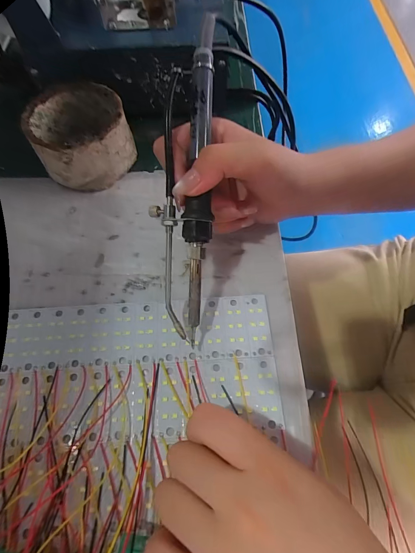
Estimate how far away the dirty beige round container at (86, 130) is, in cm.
28.0
